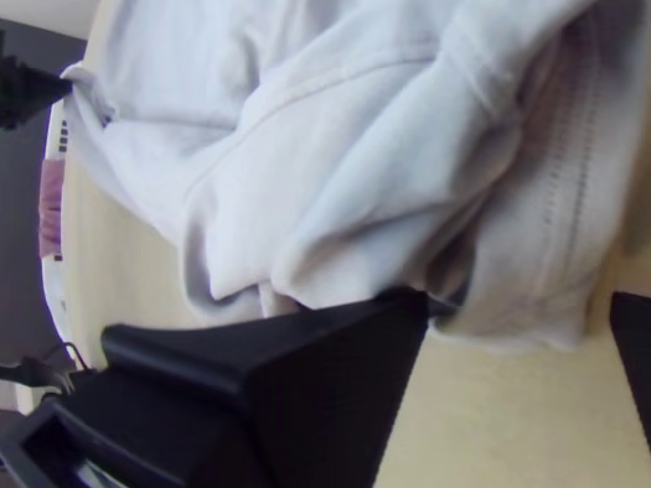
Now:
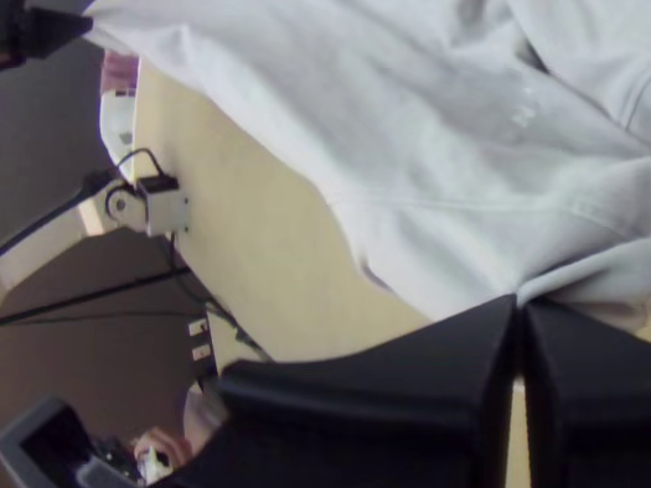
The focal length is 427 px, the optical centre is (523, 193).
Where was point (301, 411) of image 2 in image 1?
on the gripper
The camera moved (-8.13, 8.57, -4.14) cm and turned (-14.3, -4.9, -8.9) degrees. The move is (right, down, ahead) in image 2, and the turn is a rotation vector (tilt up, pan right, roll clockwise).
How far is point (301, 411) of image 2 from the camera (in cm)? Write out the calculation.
In image 1: it moves with the camera, so can't triangulate
Depth ~ 3.5 cm
